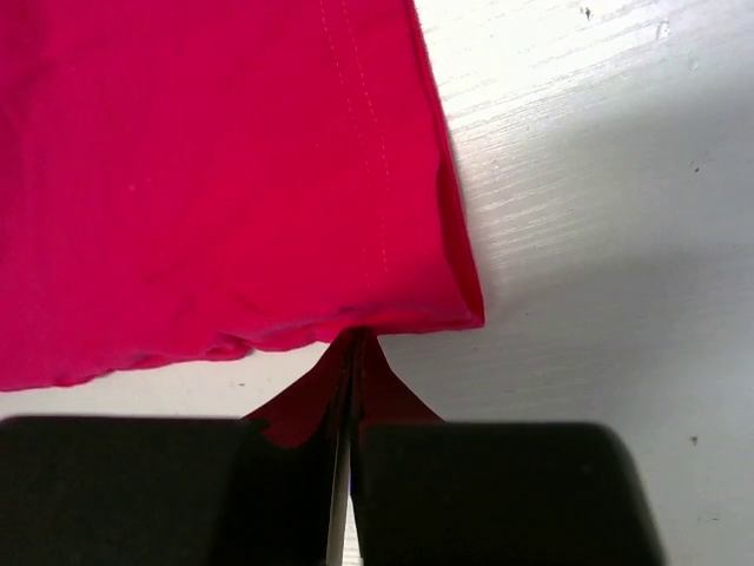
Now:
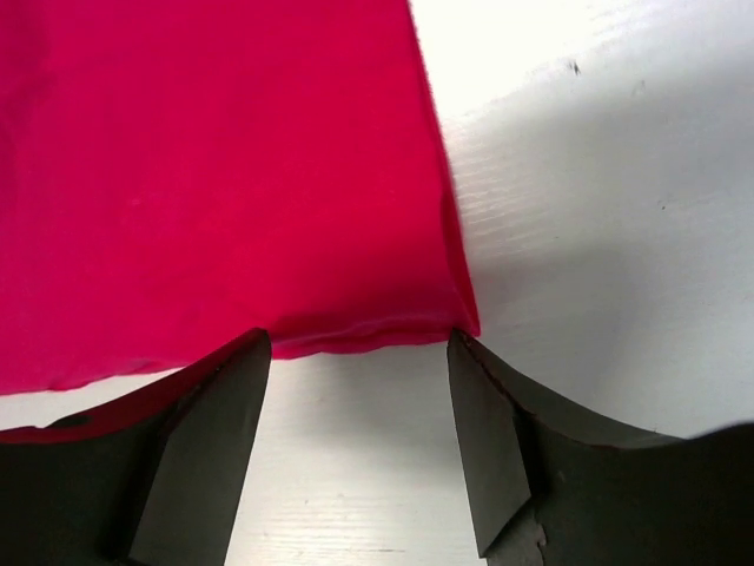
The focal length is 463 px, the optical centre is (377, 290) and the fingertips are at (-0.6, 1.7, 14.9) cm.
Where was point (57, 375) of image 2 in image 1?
[62, 370]
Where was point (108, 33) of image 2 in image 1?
[104, 11]
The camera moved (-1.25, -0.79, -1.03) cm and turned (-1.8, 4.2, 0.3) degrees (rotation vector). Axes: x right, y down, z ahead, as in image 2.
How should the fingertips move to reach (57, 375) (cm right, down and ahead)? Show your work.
Match in image 1: (62, 370)
Lens distortion: small
With the camera's turn undone = (62, 370) rotated by (1.8, -4.2, -0.3) degrees = (12, 361)
Parallax in x = 12 - 57 = -45 px
Pixels from centre = 12 - 377 = -365 px
Depth = (focal length * move right - pixels from centre * move ahead) / parallax = (463 * (-1.25) - (-365) * (-1.03)) / (-45) = (-578.75 - 375.95) / (-45) = -954.7 / (-45) = 21.2 cm
Right of the camera: about -14.9 cm
Down from the camera: about 4.0 cm
From the fingertips = (right, down, depth) - fingertips = (-14.9, 4.0, 21.2) - (-0.6, 1.7, 14.9) = (-14.3, 2.3, 6.3) cm
Between the fingers? no
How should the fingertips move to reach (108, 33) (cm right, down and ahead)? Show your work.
Match in image 1: (104, 11)
Lens distortion: small
With the camera's turn undone = (104, 11) rotated by (1.8, -4.2, -0.3) degrees = (48, -22)
Parallax in x = 48 - 108 = -60 px
Pixels from centre = 48 - 377 = -329 px
Depth = (focal length * move right - pixels from centre * move ahead) / parallax = (463 * (-1.25) - (-329) * (-1.03)) / (-60) = (-578.75 - 338.87) / (-60) = -917.62 / (-60) = 15.3 cm
Right of the camera: about -9.0 cm
Down from the camera: about -8.6 cm
From the fingertips = (right, down, depth) - fingertips = (-9.0, -8.6, 15.3) - (-0.6, 1.7, 14.9) = (-8.4, -10.3, 0.4) cm
Between the fingers? no
